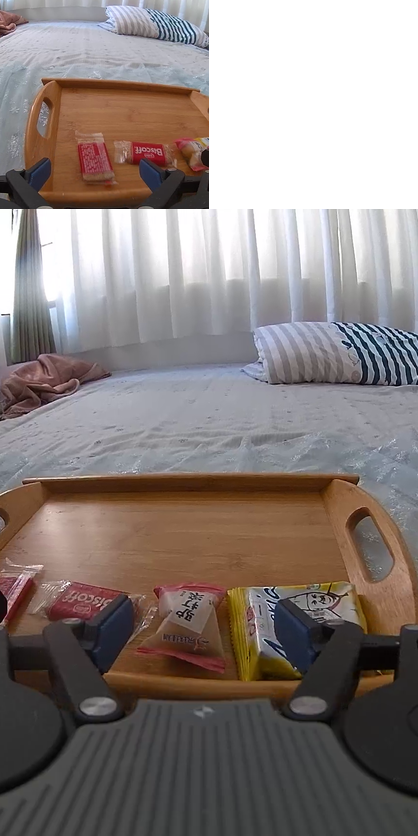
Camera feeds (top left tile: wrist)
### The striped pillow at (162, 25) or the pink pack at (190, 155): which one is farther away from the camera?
striped pillow

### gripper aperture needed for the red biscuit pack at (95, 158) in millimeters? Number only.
35

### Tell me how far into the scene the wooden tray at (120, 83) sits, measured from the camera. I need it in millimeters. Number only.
349

